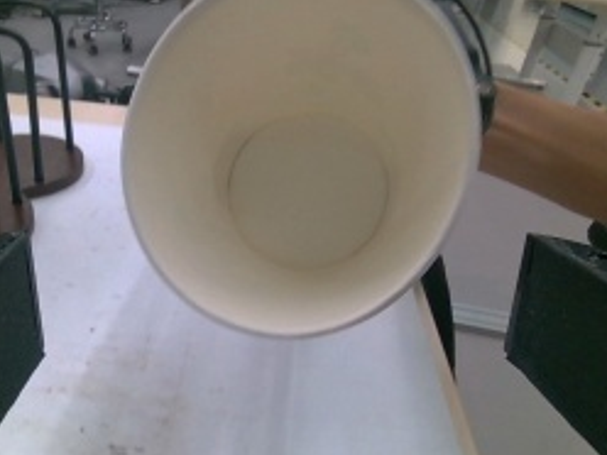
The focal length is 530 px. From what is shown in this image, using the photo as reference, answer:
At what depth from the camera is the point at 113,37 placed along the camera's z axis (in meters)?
3.288

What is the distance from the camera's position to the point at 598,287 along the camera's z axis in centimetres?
8.2

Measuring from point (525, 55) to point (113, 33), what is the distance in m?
2.522

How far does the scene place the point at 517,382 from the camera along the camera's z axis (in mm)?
1246

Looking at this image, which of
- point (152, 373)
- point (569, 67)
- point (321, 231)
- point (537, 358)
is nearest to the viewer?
point (537, 358)

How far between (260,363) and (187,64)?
0.209 metres

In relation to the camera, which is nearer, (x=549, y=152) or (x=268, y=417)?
(x=268, y=417)

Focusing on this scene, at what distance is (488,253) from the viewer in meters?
1.709

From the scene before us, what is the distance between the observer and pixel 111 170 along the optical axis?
46.1 cm

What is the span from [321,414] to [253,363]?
0.047m

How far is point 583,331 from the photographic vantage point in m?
0.082

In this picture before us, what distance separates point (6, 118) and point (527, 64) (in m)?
3.435

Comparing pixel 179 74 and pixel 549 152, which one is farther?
pixel 549 152

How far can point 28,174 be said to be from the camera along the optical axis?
0.406 metres

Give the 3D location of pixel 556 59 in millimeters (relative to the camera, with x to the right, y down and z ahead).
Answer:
(1424, -953, 3303)

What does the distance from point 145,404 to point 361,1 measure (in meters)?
0.214

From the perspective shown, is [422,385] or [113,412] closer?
[113,412]

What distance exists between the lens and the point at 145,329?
11.77 inches

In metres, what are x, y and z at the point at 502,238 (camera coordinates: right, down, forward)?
(0.623, 0.038, 1.794)

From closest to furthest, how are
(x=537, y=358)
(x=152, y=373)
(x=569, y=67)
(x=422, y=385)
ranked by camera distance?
(x=537, y=358) → (x=152, y=373) → (x=422, y=385) → (x=569, y=67)

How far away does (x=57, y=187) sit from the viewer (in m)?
0.411

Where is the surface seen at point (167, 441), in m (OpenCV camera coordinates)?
(-0.063, 0.100, 0.238)
